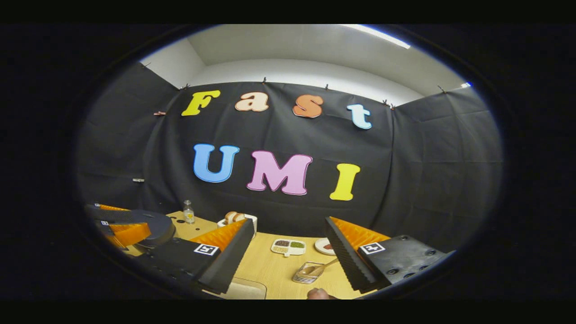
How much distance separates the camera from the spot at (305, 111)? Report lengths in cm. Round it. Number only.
76
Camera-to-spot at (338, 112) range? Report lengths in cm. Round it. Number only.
76
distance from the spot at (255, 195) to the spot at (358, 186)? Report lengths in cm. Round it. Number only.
65
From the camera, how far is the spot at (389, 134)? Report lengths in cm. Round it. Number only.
77
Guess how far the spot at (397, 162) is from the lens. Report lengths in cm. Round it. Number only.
76
